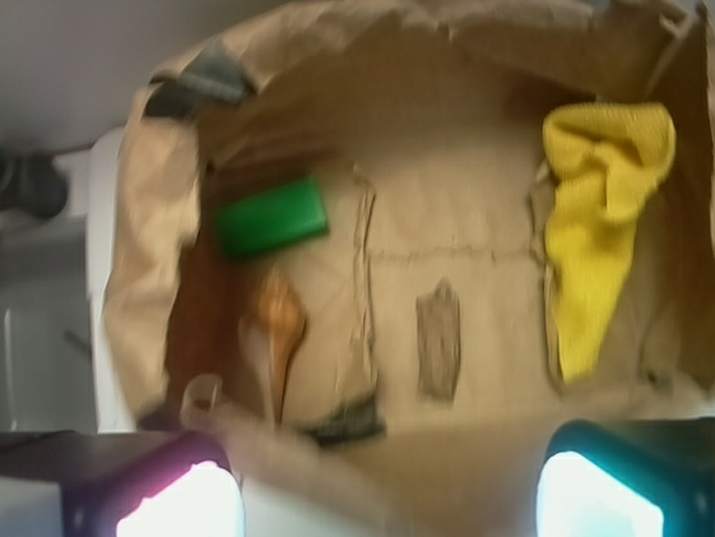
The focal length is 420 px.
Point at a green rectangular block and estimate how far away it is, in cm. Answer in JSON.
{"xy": [273, 217], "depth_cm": 24.2}
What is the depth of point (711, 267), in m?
0.168
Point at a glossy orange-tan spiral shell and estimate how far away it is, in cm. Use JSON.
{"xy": [277, 329], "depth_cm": 22.7}
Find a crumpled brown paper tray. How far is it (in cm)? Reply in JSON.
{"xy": [128, 255], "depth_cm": 14.4}
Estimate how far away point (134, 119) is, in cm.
14.9
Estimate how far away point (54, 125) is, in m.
0.255
